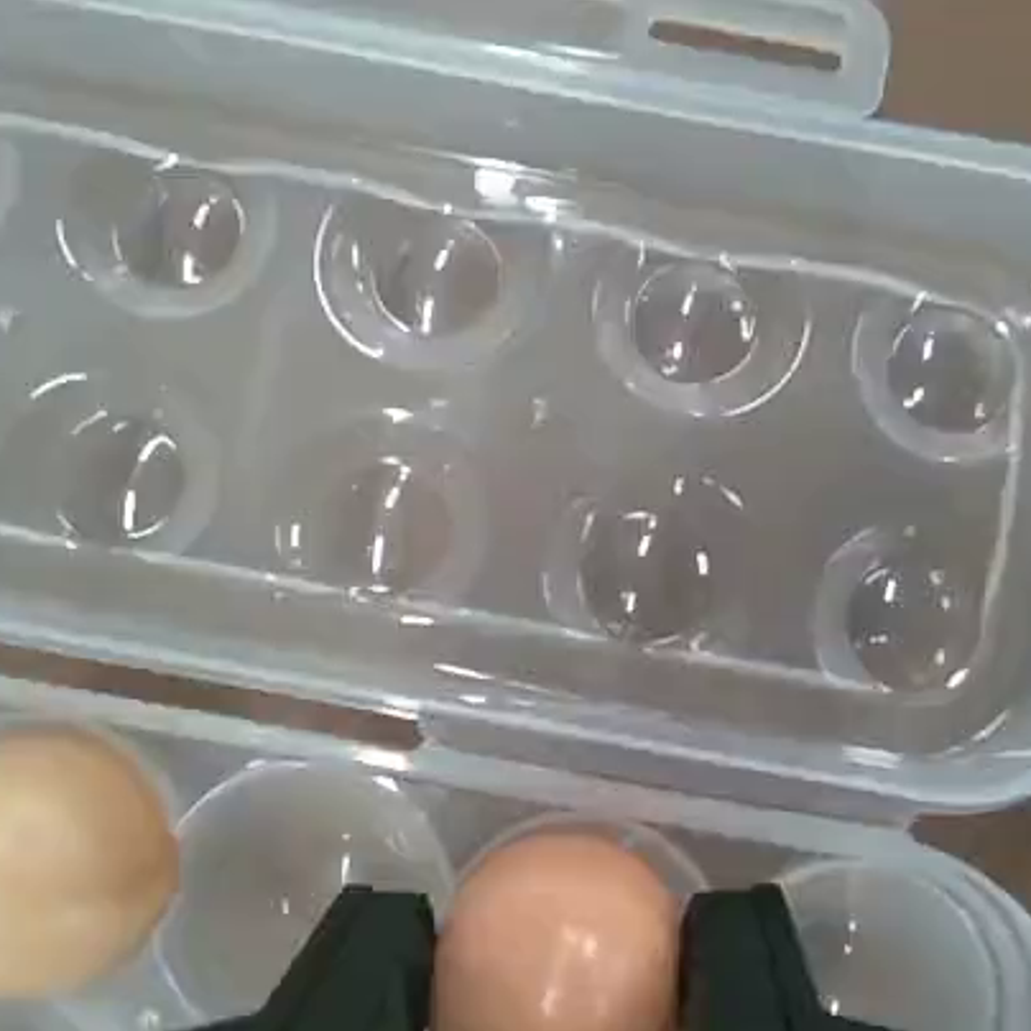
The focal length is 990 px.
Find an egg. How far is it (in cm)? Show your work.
Pixel: (31, 868)
Opposite edges: (28, 731), (28, 996)
Apparent span = 996 - 731 = 265 px
Physical span: about 4.2 cm
Distance from the camera = focal length * physical span / apparent span = 990 * 4.2 / 265 = 15.7 cm
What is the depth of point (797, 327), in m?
0.176
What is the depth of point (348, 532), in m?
0.172
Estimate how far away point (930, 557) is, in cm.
17.4
